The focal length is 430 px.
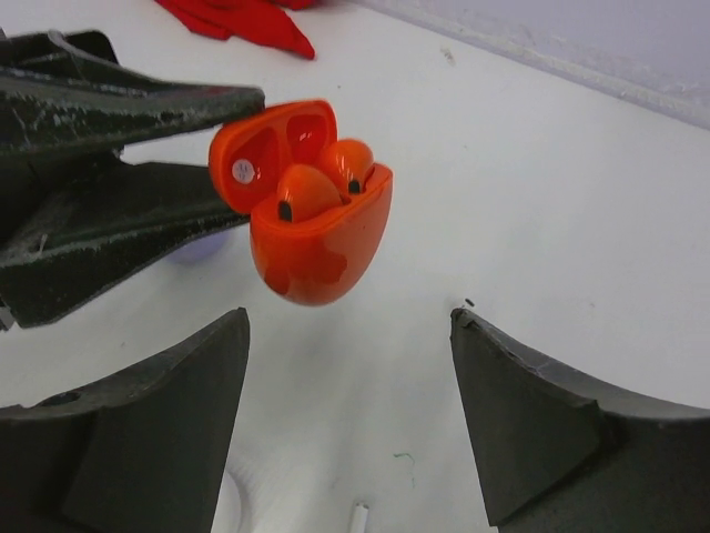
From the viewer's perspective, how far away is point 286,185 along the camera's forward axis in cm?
9.6

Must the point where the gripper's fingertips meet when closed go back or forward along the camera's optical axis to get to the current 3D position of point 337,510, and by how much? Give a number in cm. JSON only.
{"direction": "forward", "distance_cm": 5.4}

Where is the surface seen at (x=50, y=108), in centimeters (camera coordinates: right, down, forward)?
(-6.5, -3.4, 9.1)

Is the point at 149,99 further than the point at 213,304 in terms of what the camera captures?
No

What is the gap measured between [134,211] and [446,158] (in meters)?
0.28

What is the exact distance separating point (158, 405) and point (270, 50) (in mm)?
422

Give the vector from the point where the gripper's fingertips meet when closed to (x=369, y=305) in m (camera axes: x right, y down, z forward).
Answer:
(0.011, 0.007, 0.118)

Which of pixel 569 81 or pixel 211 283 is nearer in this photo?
pixel 211 283

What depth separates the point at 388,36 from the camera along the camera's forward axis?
0.45m

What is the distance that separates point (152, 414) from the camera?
7.7 centimetres

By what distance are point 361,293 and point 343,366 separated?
49 millimetres

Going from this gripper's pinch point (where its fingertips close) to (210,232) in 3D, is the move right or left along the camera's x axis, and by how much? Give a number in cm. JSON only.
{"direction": "left", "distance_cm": 3.6}

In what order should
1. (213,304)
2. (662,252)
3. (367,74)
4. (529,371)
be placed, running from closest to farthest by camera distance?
(529,371) → (213,304) → (662,252) → (367,74)

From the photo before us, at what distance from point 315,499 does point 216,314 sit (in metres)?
0.12

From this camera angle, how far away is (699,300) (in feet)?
0.92

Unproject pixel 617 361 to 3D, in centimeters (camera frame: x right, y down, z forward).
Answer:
(15.5, 5.5, 25.4)

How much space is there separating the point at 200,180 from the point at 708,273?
33.4cm

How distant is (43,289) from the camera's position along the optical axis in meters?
0.11

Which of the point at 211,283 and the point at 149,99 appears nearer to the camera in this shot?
the point at 149,99

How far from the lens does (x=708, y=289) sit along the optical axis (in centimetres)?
28.7

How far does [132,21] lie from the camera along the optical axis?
1.460ft

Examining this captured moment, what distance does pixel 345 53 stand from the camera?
42.7cm

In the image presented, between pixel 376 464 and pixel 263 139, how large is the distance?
0.569 feet

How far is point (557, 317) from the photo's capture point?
0.27m

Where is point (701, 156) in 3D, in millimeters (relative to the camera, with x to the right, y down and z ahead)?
(295, -95, 364)

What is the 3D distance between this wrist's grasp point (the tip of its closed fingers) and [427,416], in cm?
11.0

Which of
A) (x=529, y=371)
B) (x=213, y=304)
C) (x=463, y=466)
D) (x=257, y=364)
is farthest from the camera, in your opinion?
(x=213, y=304)
